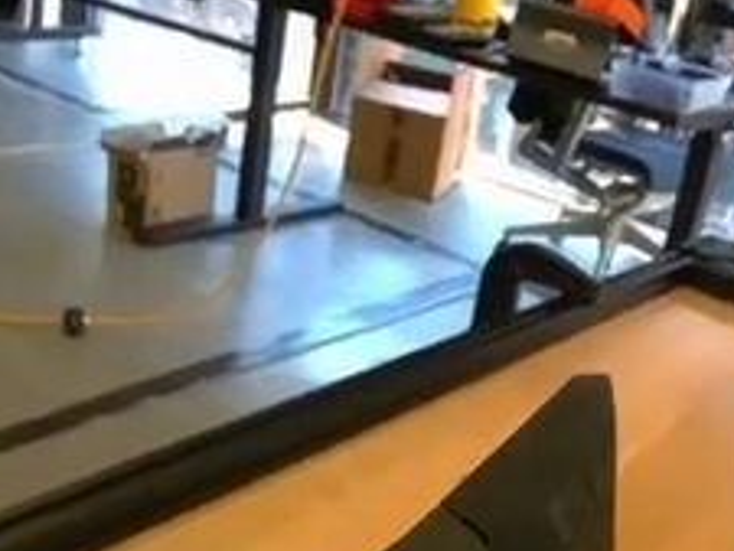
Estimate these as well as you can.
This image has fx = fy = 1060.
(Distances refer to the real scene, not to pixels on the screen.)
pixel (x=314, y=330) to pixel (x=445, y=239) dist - 2.8ft
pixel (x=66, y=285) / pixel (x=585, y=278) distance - 7.0ft
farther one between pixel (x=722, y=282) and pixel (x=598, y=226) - Pixel (x=598, y=226)
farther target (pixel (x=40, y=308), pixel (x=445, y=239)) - Pixel (x=445, y=239)
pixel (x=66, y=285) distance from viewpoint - 8.7ft
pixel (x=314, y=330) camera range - 8.5ft
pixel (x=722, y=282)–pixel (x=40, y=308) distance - 6.6ft
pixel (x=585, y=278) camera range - 2.2ft
